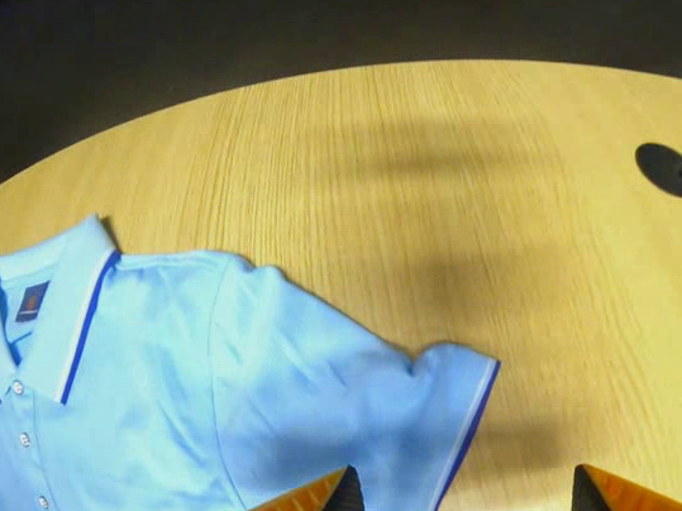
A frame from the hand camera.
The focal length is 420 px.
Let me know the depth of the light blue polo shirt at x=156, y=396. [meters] Depth: 0.176 meters.
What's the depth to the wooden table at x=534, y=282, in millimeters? Roughly 169 millimeters from the viewpoint.
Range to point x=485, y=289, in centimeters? 17.2 centimeters, roughly.
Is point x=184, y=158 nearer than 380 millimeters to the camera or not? yes
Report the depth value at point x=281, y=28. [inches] 9.6 inches from the camera.
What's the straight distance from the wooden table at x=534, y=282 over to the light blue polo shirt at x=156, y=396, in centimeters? 19.4 centimeters or so.
